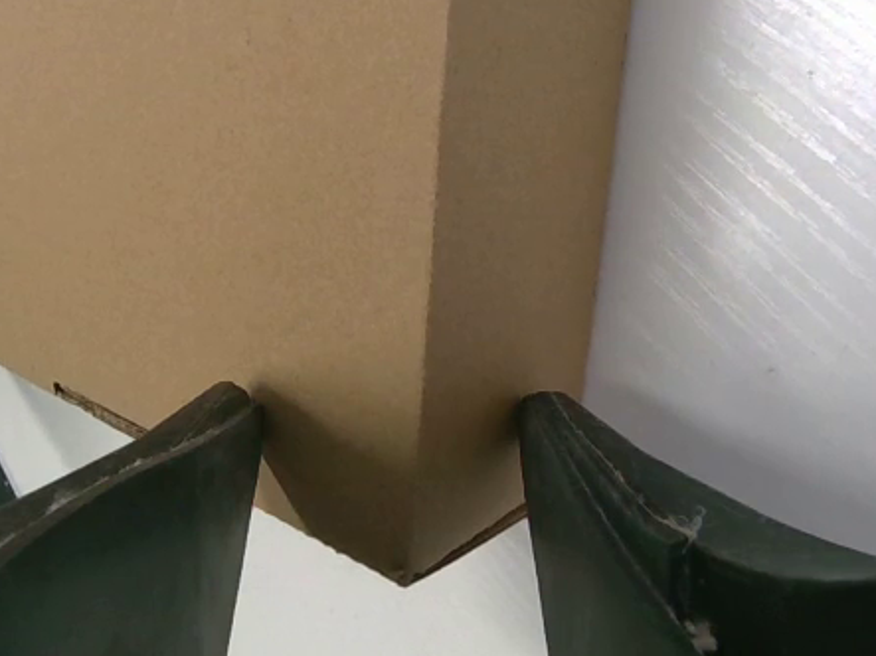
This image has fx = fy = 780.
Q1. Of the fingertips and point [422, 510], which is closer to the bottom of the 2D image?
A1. Point [422, 510]

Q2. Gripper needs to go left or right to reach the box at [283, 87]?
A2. Left

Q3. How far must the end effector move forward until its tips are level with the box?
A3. ~3.7 cm

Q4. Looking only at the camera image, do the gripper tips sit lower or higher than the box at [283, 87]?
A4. Lower

